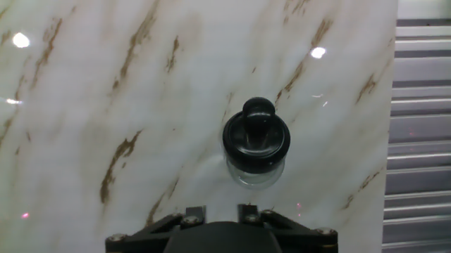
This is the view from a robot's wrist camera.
What does the black round lid located at (256, 133) measure across?
62 mm

Say the depth of the black round lid located at (256, 133).
282 mm

